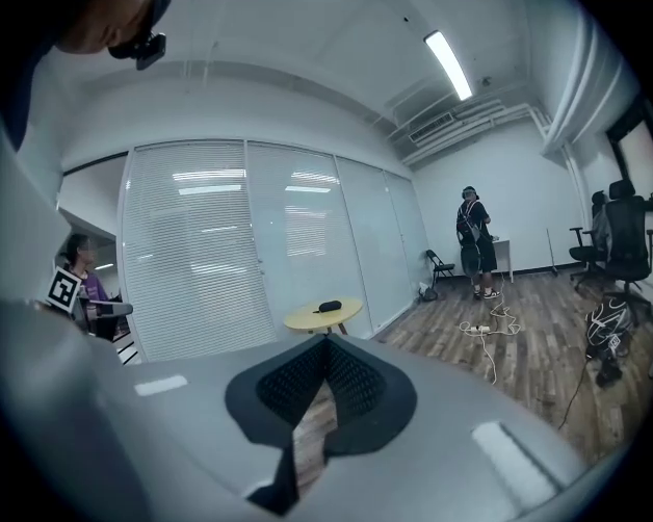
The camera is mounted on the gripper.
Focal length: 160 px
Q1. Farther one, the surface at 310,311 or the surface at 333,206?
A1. The surface at 333,206 is more distant.

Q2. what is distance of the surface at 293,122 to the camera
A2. I'd estimate 1.65m.

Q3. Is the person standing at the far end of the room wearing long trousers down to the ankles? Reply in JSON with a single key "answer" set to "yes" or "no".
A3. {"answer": "no"}

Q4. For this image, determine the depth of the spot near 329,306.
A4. The spot near 329,306 sits about 1.13m away.

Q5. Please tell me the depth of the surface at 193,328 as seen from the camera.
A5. Its depth is about 0.93m.

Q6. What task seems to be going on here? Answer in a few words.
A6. Unclear; perhaps approaching a dark item on a table

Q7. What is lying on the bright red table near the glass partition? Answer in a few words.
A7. The table is pale yellow; a dark object

